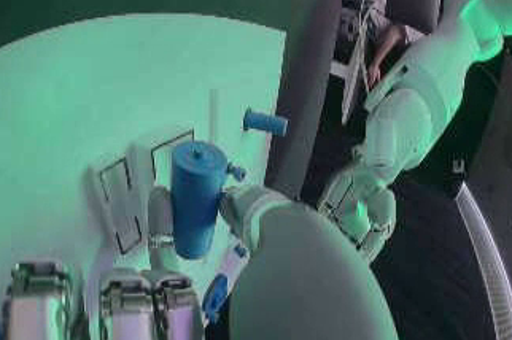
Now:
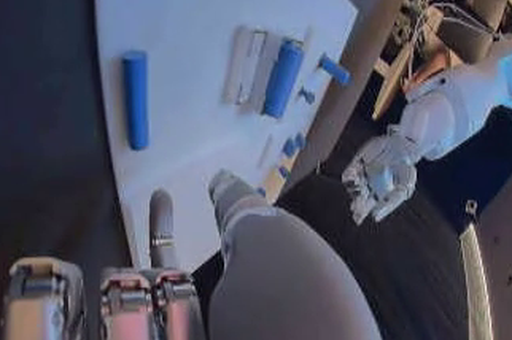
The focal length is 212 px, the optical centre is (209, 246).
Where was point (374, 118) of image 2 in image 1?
[344, 123]
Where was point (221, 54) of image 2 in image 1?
[78, 220]
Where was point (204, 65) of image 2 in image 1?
[59, 247]
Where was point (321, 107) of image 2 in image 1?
[271, 157]
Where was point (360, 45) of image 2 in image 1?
[299, 70]
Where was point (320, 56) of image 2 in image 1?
[243, 116]
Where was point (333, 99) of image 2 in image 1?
[283, 142]
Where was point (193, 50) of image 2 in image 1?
[35, 244]
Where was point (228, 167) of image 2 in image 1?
hidden
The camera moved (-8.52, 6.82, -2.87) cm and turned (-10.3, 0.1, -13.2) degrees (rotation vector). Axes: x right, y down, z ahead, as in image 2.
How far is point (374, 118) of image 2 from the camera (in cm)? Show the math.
Same point in image 1: (344, 123)
Lens distortion: too large to triangulate
Estimated depth: about 120.8 cm
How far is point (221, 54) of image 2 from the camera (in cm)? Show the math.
Same point in image 1: (78, 220)
Lens distortion: too large to triangulate
Estimated depth: about 14.1 cm
